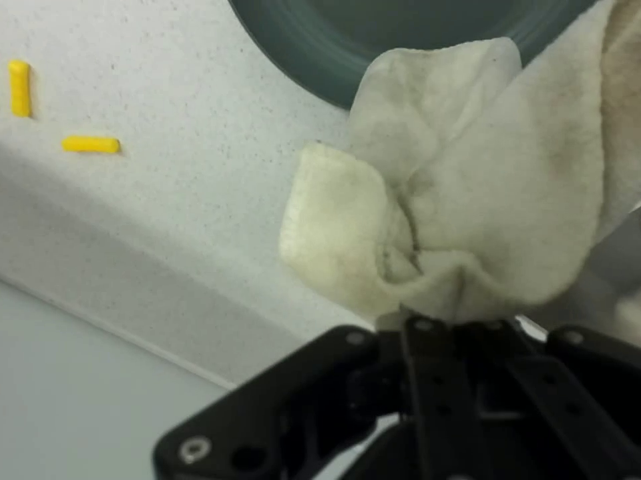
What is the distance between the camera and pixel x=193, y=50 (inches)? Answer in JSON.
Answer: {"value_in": 16}
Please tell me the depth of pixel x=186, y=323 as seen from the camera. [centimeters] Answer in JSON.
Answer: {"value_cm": 55}
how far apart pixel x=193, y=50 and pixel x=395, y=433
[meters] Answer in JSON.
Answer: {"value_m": 0.38}
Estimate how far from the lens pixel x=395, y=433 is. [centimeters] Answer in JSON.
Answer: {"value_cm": 9}
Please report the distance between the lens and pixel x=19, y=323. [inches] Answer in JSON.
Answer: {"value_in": 18}
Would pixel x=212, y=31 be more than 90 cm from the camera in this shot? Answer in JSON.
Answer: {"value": false}
